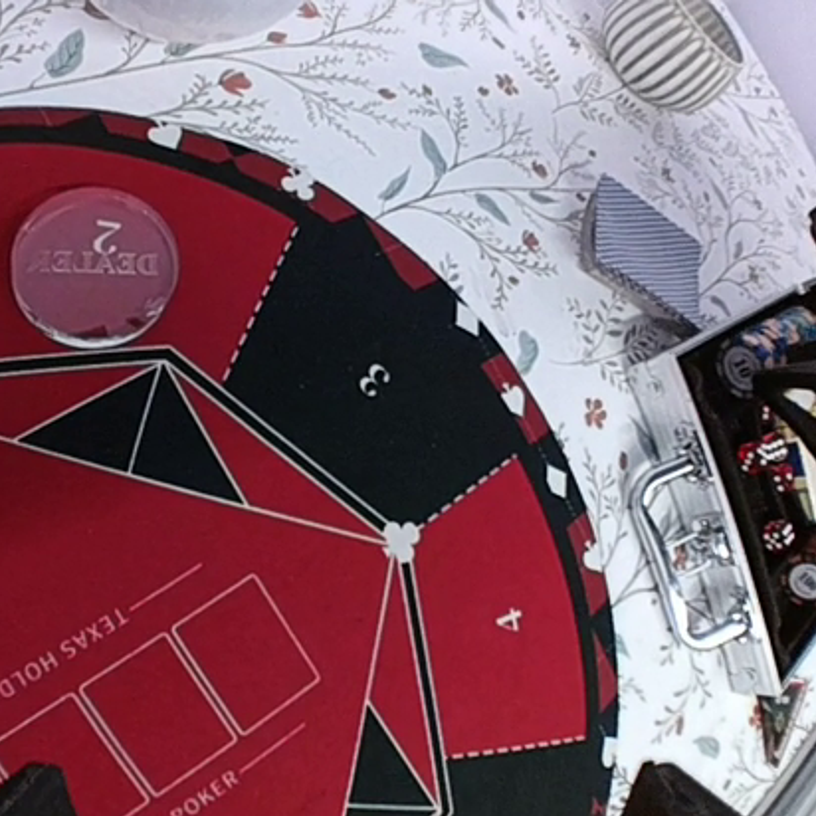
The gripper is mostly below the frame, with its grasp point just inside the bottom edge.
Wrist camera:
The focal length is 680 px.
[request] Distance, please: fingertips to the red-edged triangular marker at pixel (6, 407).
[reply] 172 millimetres
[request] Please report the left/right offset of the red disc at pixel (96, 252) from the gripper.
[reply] left: 89 millimetres
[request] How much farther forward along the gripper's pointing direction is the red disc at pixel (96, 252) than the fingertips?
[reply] 166 millimetres
